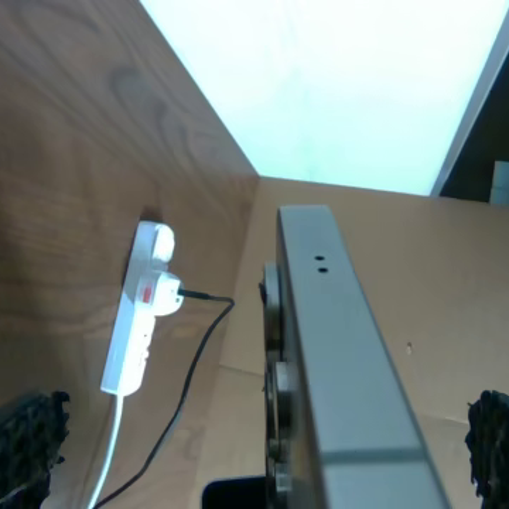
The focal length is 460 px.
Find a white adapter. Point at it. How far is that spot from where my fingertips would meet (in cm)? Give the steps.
Where the fingertips would meet: pixel (263, 417), depth ≈ 9.5 cm
White adapter: pixel (149, 297), depth ≈ 52.6 cm
Forward = object depth − fingertip depth = 52.6 − 9.5 = 43.1 cm
Right of the fingertips ≈ -13.5 cm
Down from the fingertips ≈ 1.5 cm
Total distance = √(forward² + right² + down²) = √(43.1² + (-13.5)² + 1.5²) = 45.2 cm
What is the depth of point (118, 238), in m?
0.521
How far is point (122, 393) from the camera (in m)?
0.544
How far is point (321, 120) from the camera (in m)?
0.691
